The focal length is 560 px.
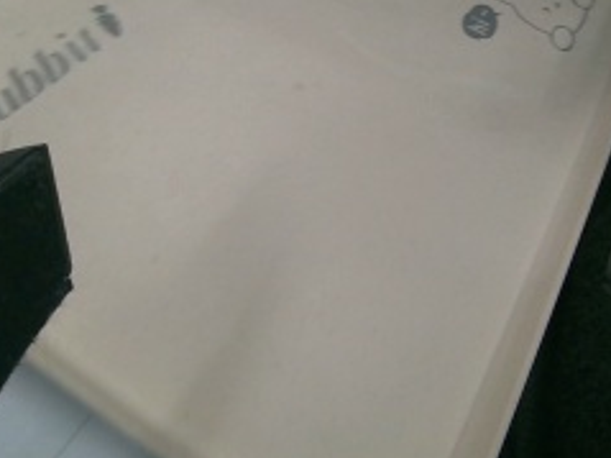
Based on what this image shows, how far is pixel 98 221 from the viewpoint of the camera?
19.5 centimetres

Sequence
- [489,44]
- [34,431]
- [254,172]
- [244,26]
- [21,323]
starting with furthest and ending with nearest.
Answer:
1. [489,44]
2. [244,26]
3. [254,172]
4. [34,431]
5. [21,323]

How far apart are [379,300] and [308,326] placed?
1.16 inches

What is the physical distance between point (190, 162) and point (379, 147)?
3.20 inches

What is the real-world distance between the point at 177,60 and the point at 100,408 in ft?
0.479

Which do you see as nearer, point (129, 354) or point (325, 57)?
point (129, 354)

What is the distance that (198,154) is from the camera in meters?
0.217

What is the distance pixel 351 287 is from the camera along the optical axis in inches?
8.08

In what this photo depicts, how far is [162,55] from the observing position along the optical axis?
0.775 feet

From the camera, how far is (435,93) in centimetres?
26.4

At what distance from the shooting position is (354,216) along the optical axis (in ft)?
0.722

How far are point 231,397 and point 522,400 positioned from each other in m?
0.147

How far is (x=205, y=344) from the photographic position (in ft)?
0.602

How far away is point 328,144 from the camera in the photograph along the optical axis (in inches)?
9.22

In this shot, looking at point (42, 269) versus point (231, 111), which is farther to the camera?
point (231, 111)

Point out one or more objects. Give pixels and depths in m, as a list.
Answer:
- tray (272,167): 0.222 m

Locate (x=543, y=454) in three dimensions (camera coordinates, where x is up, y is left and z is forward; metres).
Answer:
(-0.096, -0.102, 0.238)

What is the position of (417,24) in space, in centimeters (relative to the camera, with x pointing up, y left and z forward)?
(10.6, -5.8, 28.5)
